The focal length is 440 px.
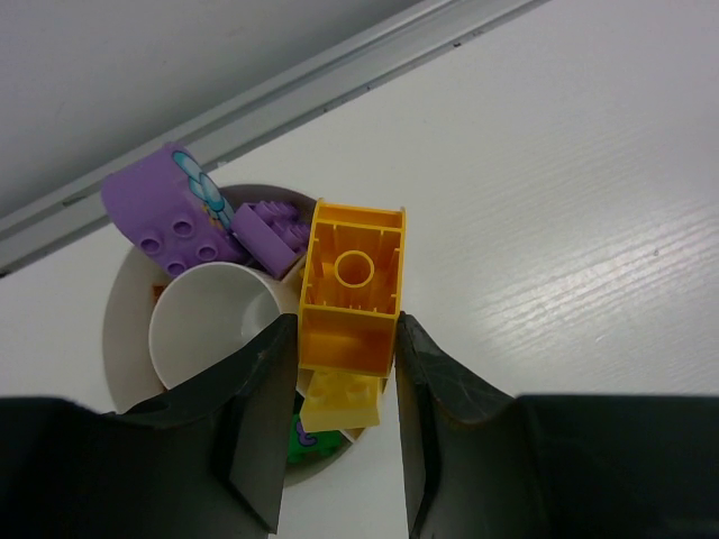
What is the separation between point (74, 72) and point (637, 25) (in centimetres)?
37.5

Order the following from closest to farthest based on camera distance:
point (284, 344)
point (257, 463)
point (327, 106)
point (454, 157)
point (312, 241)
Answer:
1. point (257, 463)
2. point (284, 344)
3. point (312, 241)
4. point (454, 157)
5. point (327, 106)

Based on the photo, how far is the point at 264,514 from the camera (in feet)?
0.321

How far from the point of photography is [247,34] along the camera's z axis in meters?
0.316

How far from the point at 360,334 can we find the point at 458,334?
0.152 m

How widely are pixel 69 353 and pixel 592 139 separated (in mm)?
397

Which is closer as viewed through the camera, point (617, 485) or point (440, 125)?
point (617, 485)

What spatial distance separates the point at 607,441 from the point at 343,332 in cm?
11.6

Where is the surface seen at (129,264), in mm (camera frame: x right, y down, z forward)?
(-121, -3, 231)

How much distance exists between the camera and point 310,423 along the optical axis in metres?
0.175

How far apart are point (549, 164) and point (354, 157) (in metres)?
0.131

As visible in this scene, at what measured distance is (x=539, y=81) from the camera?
0.974 ft

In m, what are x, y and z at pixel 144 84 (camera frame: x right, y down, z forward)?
(-0.156, -0.134, 0.318)

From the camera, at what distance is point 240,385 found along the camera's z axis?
8.7 cm

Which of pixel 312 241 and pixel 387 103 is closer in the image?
pixel 312 241

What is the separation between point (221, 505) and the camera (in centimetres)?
7.3

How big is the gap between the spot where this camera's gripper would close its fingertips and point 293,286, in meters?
0.057

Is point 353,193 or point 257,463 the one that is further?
point 353,193

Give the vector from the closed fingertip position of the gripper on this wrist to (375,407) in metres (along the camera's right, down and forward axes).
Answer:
(0.012, 0.037, 0.023)

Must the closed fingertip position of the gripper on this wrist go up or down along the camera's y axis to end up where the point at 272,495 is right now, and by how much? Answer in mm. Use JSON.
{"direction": "down", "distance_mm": 39}

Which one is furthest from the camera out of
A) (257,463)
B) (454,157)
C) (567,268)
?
(454,157)

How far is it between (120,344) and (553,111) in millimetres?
302

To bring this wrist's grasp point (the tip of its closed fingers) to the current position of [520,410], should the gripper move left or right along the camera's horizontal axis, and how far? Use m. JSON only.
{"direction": "right", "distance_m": 0.019}

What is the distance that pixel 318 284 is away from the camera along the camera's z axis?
0.149m

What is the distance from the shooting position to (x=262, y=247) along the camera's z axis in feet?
0.625

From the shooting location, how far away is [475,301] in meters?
0.283

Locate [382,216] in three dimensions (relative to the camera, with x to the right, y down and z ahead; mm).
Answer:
(8, -18, 150)
